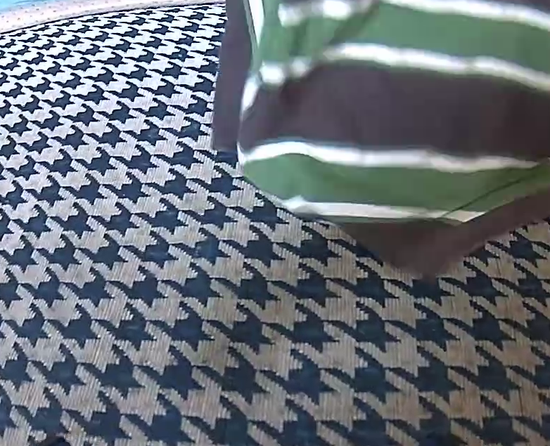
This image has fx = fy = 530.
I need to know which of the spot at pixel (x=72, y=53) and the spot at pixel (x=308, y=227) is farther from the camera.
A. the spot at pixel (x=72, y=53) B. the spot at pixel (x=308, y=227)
A
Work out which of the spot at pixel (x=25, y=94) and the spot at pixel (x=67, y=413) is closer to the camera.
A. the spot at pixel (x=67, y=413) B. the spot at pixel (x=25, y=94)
A
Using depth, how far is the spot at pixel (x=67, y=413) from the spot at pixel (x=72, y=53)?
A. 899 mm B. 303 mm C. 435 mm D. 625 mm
B
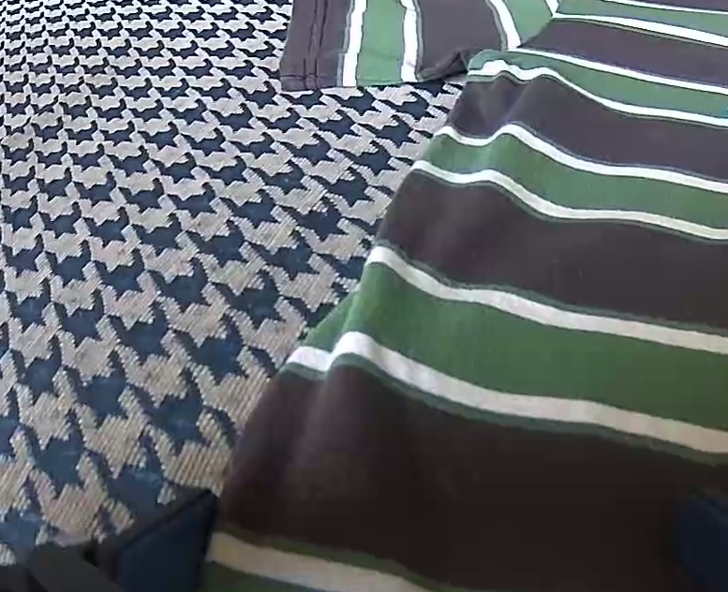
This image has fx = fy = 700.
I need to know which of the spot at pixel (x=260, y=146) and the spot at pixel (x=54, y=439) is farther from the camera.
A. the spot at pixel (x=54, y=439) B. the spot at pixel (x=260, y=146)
B
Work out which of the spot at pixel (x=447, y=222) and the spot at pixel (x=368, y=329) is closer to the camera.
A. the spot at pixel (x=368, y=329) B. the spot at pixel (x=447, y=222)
A
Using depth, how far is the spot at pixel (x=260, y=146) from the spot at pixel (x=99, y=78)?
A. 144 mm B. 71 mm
A
